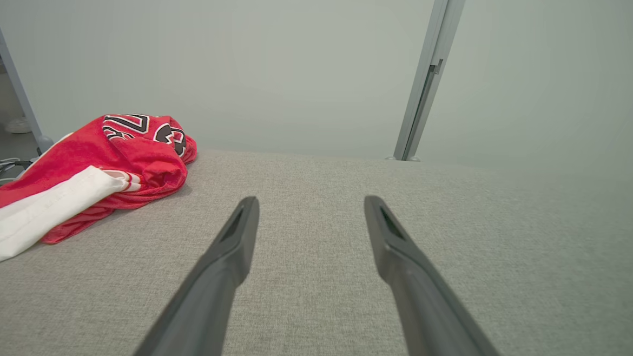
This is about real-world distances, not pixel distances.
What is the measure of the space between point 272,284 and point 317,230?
72mm

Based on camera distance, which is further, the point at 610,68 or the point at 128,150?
the point at 610,68

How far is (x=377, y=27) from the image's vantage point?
1.883ft

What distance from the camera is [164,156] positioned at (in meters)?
0.289

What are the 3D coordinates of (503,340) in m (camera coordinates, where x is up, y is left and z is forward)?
(-0.115, -0.133, 0.188)

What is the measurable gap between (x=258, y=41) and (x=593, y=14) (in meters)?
0.772

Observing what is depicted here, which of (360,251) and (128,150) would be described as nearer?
(360,251)

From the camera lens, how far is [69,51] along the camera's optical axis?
0.573 metres

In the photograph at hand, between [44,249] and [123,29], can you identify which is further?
[123,29]

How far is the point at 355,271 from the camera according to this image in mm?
228

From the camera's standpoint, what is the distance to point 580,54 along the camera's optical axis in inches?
23.91

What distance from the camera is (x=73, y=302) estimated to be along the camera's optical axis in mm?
189

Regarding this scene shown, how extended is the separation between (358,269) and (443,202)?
0.532 ft

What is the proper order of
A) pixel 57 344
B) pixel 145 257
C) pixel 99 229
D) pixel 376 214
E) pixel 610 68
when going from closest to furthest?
pixel 376 214
pixel 57 344
pixel 145 257
pixel 99 229
pixel 610 68

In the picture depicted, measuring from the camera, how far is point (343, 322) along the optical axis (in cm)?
19.2

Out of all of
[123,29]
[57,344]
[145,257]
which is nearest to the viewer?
[57,344]

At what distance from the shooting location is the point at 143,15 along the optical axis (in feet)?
1.782

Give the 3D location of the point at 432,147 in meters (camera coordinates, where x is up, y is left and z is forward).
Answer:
(0.083, -0.325, 0.746)

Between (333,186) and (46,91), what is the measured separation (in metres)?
0.768

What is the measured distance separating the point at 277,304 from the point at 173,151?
20.7 centimetres

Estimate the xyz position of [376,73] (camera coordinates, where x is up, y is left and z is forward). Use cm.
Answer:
(24.6, -14.2, 62.7)

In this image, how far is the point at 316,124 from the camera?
69.1 centimetres

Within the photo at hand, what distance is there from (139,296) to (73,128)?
28.45 inches
